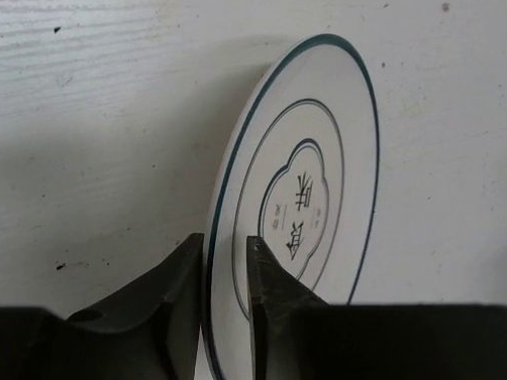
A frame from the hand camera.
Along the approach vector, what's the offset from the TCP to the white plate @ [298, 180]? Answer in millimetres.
56
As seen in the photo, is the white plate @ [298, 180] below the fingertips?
No.
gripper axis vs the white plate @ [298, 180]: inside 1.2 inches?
No.
